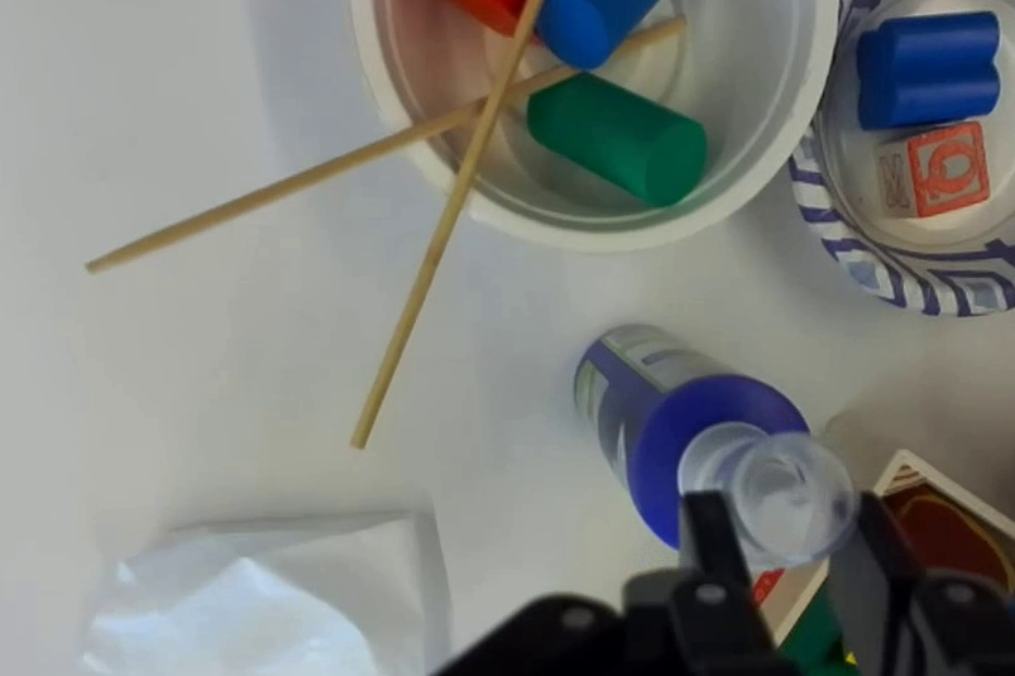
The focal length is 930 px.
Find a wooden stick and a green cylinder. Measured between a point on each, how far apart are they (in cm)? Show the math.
Wooden stick: at (465, 113), depth ≈ 29.8 cm
Green cylinder: at (633, 142), depth ≈ 30.3 cm
Gap across the image ≈ 5.5 cm
Depth gap = 30.3 - 29.8 = 0.5 cm
Distance = √(gap across the image² + depth gap²) = √(5.5² + 0.5²) = 5.5 cm
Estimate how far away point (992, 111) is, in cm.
38.5
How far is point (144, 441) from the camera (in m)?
0.361
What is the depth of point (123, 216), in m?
0.341
